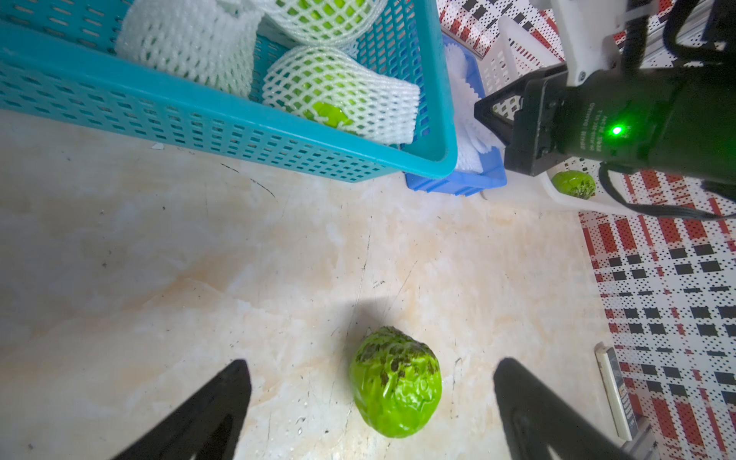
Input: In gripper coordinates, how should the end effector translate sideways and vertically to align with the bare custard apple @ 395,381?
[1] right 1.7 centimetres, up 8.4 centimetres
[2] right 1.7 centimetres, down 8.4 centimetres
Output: 2
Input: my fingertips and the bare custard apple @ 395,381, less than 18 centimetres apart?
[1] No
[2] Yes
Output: 2
